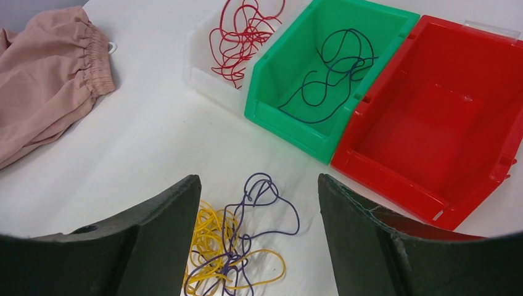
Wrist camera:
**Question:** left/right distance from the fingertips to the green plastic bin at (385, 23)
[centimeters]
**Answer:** 14.3 centimetres right

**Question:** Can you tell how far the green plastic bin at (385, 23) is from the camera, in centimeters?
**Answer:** About 29.9 centimetres

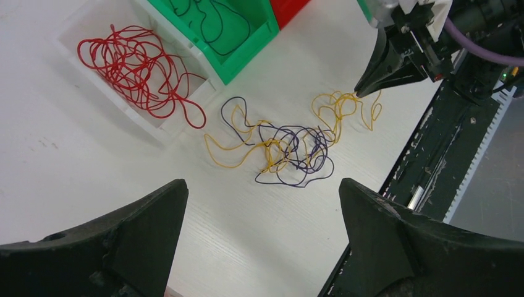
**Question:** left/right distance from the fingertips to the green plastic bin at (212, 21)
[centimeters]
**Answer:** 8.1 centimetres left

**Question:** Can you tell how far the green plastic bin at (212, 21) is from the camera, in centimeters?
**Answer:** About 41.6 centimetres

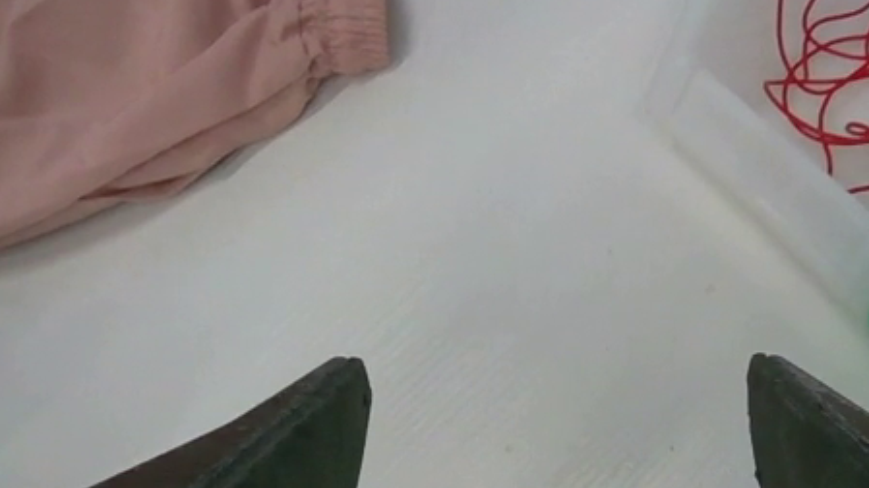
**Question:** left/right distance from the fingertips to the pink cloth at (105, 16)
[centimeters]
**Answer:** 22.4 centimetres left

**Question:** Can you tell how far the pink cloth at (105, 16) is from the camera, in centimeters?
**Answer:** About 41.2 centimetres

